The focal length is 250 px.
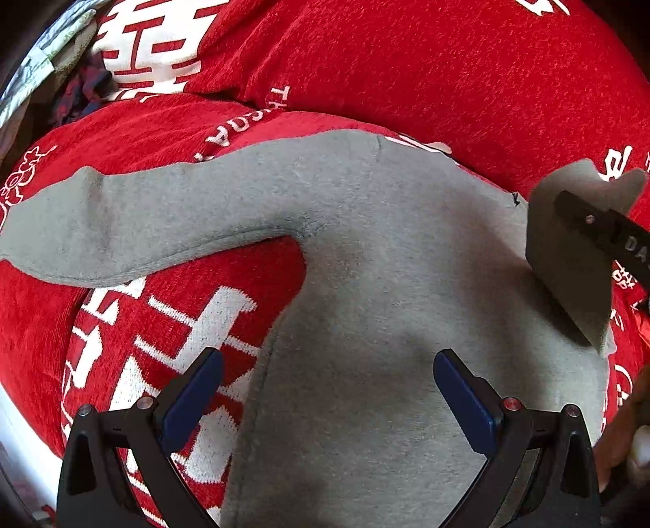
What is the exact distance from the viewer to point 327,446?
0.331ft

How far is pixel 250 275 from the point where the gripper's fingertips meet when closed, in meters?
0.059

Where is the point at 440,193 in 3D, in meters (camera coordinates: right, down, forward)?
(0.111, -0.082, 0.220)

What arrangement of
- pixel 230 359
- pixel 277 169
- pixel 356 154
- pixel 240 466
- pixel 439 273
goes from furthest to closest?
pixel 356 154 → pixel 277 169 → pixel 439 273 → pixel 230 359 → pixel 240 466

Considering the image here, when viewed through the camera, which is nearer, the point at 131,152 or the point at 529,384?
the point at 529,384

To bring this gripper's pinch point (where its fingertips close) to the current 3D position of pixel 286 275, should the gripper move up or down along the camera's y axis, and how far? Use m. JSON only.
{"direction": "up", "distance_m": 0.036}

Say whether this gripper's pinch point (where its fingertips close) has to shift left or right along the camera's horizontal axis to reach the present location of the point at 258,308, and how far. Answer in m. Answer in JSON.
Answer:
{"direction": "left", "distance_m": 0.038}

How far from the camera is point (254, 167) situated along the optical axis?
0.188 meters

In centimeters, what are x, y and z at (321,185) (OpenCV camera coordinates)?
(-0.5, -6.8, 17.9)

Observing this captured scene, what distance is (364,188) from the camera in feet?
0.624

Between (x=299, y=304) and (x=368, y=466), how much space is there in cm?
9.2

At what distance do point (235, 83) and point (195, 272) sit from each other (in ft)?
1.036

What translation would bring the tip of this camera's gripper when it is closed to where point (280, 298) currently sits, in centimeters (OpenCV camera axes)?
(-2.6, -2.3, 0.8)

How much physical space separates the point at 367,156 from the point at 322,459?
243 millimetres

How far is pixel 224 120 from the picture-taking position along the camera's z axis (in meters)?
0.277

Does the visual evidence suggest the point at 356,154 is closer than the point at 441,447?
No

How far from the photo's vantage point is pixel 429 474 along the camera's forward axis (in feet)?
0.326

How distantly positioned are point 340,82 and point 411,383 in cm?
34.2

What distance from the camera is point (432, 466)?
0.102 metres

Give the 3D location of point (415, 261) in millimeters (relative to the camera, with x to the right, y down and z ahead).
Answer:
(60, -11, 164)

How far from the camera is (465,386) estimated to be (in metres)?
0.076

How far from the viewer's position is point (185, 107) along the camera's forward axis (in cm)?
25.4

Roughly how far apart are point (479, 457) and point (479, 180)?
0.324 m

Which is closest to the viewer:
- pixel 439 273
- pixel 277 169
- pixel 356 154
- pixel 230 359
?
pixel 230 359

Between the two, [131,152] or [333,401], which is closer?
[333,401]

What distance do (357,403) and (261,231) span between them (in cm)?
11.0

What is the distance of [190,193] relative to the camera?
0.564 feet
